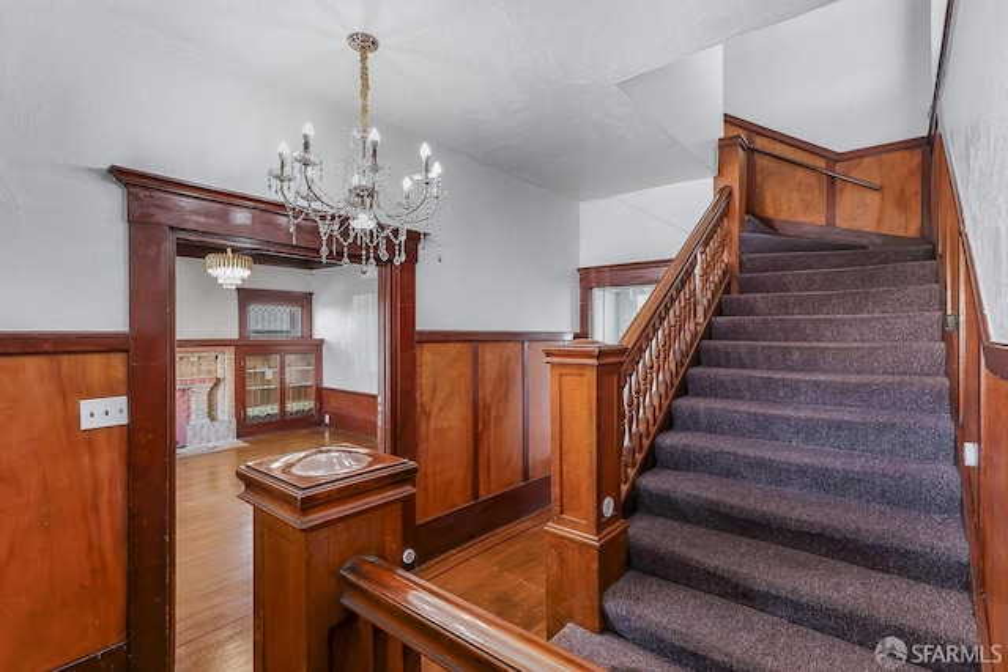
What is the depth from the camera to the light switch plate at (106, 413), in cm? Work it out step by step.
Opposite edges: (79, 415), (128, 410)
Real size parallel to the image plane: about 19.3 cm
Size in the image = sqrt((128 - 79)^2 + (415 - 410)^2) = 49 px
Focal length: about 490 px
Depth = focal length * real size / size in the image = 490 * 19.3 / 49 = 193.0 cm
